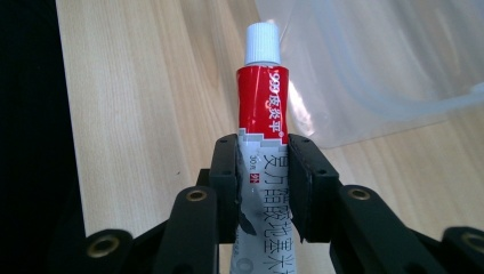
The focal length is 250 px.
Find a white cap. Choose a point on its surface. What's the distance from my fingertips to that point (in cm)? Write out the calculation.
Where the fingertips would meet: pixel (261, 151), depth ≈ 11.2 cm
White cap: pixel (263, 31), depth ≈ 9.7 cm
Forward = object depth − fingertip depth = 9.7 − 11.2 = -1.5 cm
Right of the fingertips ≈ 0.0 cm
Down from the fingertips ≈ -4.8 cm
Total distance = √(forward² + right² + down²) = √((-1.5)² + 0.0² + (-4.8)²) = 5.0 cm
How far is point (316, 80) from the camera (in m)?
0.234
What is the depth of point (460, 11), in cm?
27.4
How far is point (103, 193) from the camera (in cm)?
18.8
